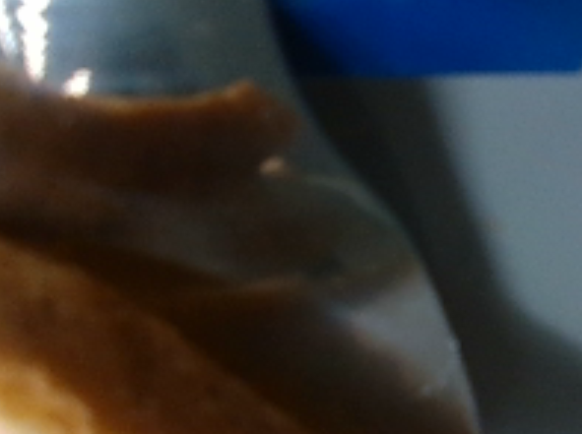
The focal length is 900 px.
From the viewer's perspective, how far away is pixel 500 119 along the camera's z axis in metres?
0.07

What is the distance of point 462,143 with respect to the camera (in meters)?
0.08

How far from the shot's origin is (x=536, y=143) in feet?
0.25

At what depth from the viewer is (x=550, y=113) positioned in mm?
74

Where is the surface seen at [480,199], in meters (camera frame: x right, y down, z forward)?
(0.017, -0.002, 0.078)

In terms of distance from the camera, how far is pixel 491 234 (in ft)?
0.26

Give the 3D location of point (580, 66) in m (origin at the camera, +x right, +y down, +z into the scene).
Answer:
(0.024, -0.012, 0.073)

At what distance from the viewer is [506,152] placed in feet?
0.25

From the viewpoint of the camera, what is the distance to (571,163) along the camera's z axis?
0.07 metres

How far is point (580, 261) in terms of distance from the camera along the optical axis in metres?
0.08

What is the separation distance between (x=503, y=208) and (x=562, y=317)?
0.01m

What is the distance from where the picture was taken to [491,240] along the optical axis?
7.9 centimetres

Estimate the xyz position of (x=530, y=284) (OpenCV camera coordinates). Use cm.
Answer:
(2.1, 0.6, 7.9)
